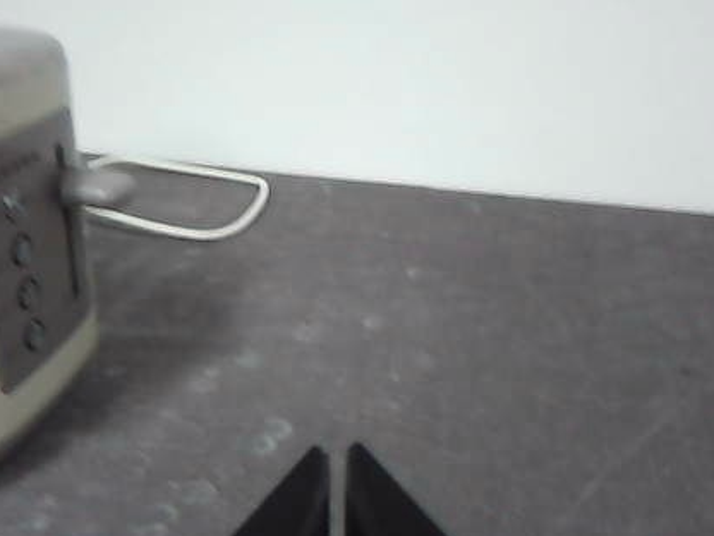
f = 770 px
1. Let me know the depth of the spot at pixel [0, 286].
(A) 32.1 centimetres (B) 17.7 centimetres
A
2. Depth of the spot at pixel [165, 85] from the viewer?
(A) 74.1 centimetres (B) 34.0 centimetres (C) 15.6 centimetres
A
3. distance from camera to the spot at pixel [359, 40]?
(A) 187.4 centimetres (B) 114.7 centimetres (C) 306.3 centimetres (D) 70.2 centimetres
D
